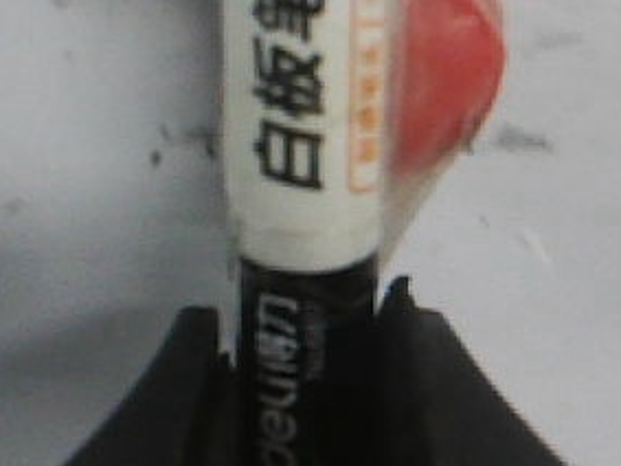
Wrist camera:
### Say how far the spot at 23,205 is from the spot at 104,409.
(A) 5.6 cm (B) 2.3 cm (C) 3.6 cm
(C) 3.6 cm

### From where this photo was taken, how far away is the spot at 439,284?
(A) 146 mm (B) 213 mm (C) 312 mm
(A) 146 mm

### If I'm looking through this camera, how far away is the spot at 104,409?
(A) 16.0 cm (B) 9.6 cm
(A) 16.0 cm

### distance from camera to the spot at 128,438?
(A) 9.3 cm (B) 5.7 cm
(A) 9.3 cm

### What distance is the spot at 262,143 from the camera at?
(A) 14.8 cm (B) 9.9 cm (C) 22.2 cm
(B) 9.9 cm

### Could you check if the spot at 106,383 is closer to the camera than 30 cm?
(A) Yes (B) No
(A) Yes

